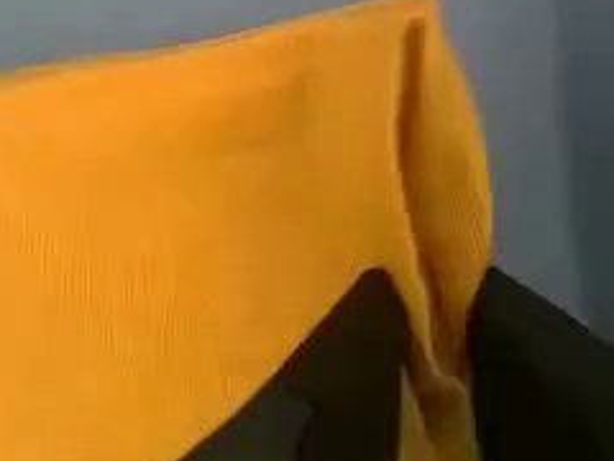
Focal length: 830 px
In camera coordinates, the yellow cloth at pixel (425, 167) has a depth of 11.4 cm.
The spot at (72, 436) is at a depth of 12.4 cm.
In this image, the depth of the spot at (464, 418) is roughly 10.0 cm.
